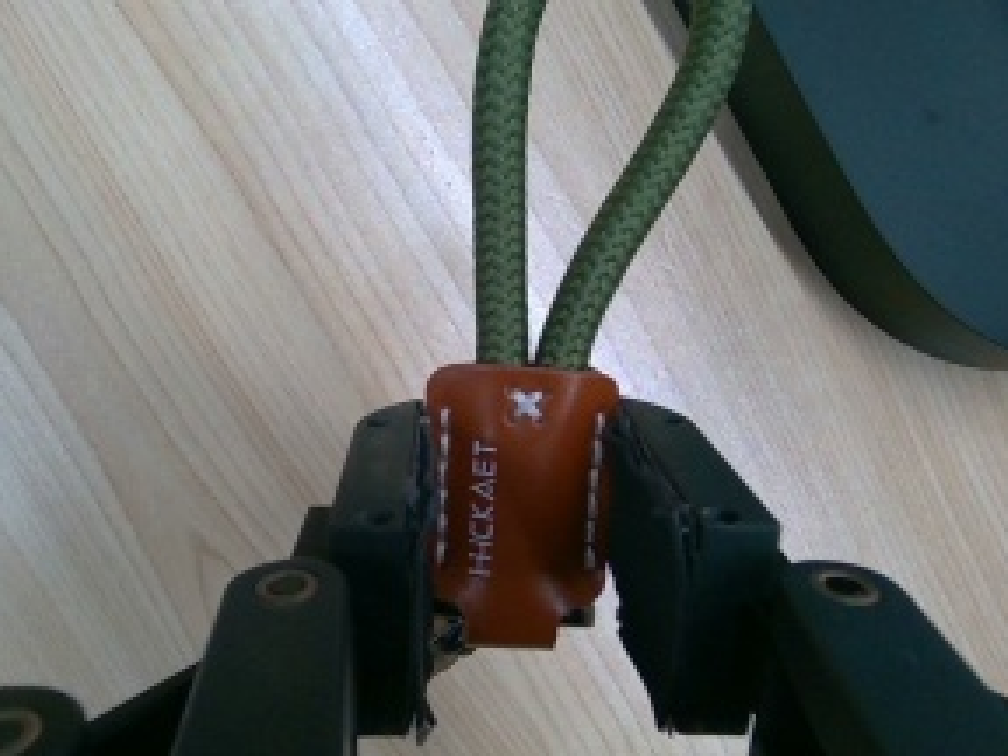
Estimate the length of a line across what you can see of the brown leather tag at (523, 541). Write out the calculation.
Real size: about 3.1 cm
Opposite edges: (523, 369), (523, 645)
Size in pixels = 645 - 369 = 276 px
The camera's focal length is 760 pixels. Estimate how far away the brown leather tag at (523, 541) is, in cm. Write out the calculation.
Distance = focal length * real size / size in pixels = 760 * 3.1 / 276 = 8.5 cm
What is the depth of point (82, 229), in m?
0.193
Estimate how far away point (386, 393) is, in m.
0.201
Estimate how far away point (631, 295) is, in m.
0.207
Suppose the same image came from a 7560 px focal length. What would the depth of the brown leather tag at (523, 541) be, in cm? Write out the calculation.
Distance = focal length * real size / size in pixels = 7560 * 3.1 / 276 = 84.9 cm
